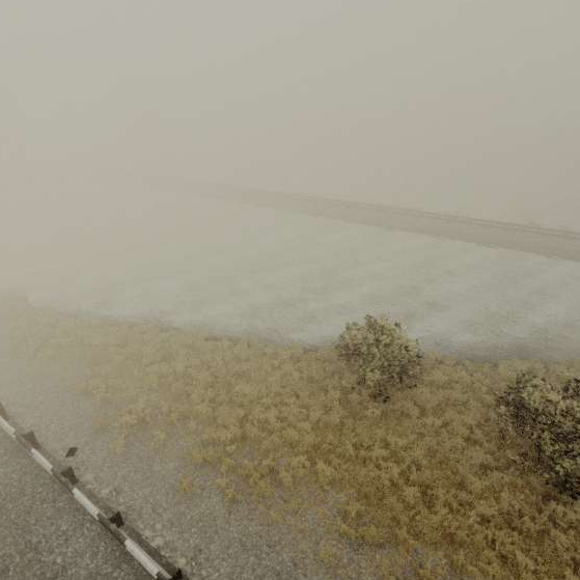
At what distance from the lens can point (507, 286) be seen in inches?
811

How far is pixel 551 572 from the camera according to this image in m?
7.79

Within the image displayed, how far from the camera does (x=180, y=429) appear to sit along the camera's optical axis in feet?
36.0

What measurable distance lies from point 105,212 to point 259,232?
19.9 metres

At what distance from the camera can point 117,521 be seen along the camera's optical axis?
821 centimetres

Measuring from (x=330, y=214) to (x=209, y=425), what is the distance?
2694 centimetres

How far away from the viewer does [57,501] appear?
8.81 metres

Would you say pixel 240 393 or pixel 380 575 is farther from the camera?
pixel 240 393

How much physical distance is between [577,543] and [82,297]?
22.8m

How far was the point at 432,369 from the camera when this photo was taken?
13572 millimetres

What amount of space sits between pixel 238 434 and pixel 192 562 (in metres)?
3.22

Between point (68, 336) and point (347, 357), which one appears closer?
point (347, 357)

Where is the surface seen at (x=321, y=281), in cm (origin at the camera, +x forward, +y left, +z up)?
(2139, -202, 59)

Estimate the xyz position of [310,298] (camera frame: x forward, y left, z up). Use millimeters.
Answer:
(19470, -1226, -435)

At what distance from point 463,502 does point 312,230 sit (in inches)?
981

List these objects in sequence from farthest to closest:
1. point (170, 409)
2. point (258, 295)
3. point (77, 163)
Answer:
point (77, 163) → point (258, 295) → point (170, 409)

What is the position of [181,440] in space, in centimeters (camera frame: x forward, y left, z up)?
(1060, 339, -466)

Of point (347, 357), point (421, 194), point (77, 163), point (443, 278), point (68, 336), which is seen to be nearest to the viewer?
point (347, 357)

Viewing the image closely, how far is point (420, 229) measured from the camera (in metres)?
29.5

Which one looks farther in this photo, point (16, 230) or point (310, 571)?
point (16, 230)

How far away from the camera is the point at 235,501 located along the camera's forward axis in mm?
8975
